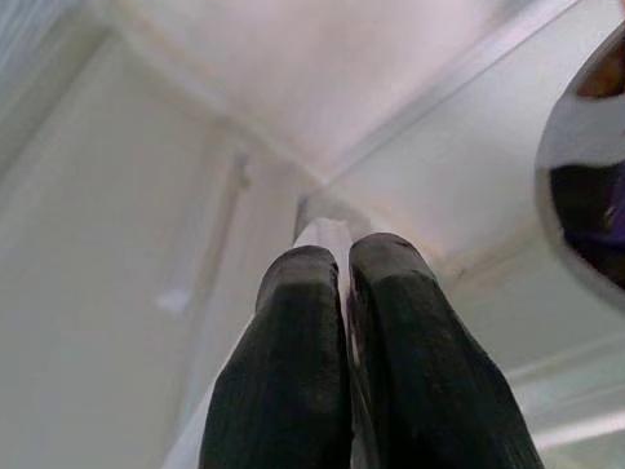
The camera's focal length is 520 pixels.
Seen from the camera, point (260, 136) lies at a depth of 42.2 centimeters.
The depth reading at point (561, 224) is 18.6 centimeters.
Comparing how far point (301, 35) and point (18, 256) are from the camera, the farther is point (301, 35).
